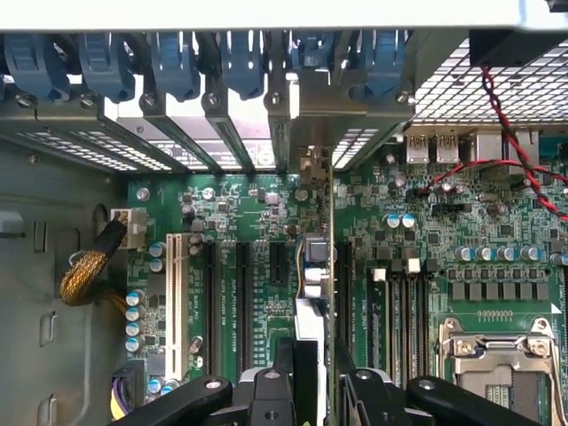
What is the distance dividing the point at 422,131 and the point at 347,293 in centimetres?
10.5

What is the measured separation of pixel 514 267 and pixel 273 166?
164 mm

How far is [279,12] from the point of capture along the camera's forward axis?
72 mm

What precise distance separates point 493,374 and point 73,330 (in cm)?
24.3

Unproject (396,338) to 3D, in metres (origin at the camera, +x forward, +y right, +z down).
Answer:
(0.216, 0.070, 0.076)

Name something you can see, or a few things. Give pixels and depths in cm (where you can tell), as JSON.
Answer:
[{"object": "gpu", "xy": [312, 266]}, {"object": "motherboard", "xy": [256, 204], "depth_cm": 22.2}]

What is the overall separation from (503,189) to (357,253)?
102mm

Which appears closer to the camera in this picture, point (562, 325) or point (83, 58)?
point (83, 58)

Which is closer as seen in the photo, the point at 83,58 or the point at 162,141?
the point at 83,58

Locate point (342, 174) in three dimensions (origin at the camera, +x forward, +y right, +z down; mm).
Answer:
(223, 37, -27)

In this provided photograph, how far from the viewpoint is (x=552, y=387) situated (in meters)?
0.21

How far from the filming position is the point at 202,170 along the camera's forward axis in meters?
0.22

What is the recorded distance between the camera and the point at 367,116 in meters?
0.11

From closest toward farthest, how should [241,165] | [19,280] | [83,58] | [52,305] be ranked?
[83,58]
[19,280]
[52,305]
[241,165]

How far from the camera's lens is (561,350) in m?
0.22

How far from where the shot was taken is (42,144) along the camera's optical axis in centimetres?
14.2

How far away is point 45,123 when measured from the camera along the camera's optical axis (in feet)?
0.38

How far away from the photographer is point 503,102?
155mm
